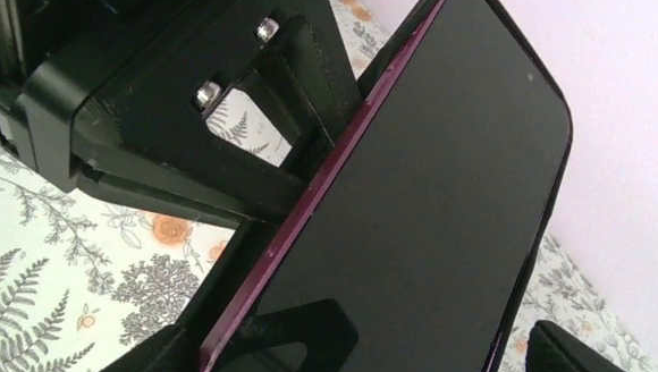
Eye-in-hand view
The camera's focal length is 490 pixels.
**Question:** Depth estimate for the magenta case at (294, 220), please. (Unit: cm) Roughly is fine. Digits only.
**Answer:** 10

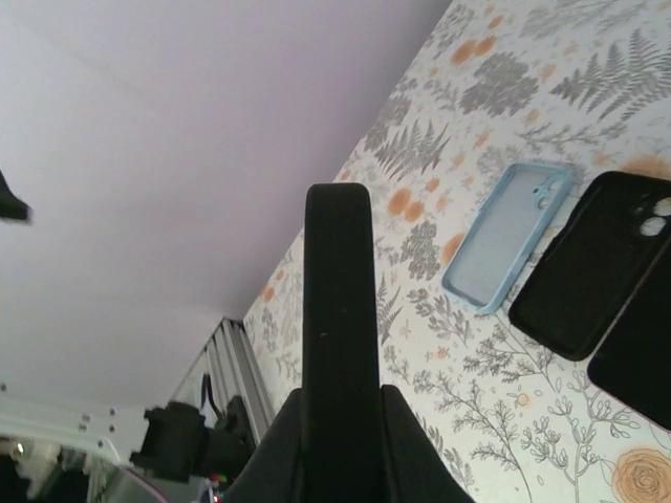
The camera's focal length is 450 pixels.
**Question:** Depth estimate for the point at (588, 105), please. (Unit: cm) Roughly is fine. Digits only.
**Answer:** 43

